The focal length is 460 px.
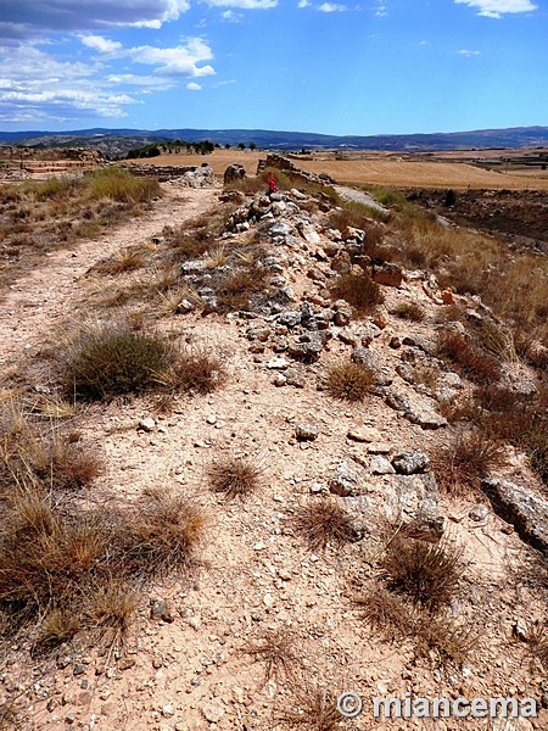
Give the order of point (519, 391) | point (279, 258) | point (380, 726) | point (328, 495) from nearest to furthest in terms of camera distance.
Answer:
point (380, 726)
point (328, 495)
point (519, 391)
point (279, 258)

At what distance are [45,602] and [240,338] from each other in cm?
353

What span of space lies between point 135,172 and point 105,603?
28747mm

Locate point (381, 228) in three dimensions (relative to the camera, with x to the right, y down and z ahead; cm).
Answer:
(275, -349, 1170)

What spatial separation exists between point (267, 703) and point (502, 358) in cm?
555

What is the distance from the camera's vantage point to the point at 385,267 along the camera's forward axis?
26.3ft

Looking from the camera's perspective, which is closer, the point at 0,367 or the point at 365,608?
the point at 365,608

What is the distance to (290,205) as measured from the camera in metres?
9.95

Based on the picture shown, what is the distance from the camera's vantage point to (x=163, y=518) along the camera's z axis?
3.10 metres

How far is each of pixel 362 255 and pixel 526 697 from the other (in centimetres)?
708

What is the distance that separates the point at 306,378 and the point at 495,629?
279 cm

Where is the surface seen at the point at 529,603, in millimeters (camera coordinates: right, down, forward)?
(1671, 1559, 3006)

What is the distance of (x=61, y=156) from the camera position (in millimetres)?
34562

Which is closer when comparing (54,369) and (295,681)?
(295,681)

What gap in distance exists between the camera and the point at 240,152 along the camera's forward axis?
2044 inches

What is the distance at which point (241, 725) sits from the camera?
2232 millimetres

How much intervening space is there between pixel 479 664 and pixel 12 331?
6.24m

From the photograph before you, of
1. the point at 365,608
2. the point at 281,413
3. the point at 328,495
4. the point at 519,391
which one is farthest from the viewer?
the point at 519,391

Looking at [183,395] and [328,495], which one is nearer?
[328,495]

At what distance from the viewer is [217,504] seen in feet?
11.1

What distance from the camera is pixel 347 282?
22.7 ft

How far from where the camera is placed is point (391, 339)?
5938 millimetres

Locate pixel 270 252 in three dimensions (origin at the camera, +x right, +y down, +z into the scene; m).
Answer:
(-0.05, -1.84, 7.52)
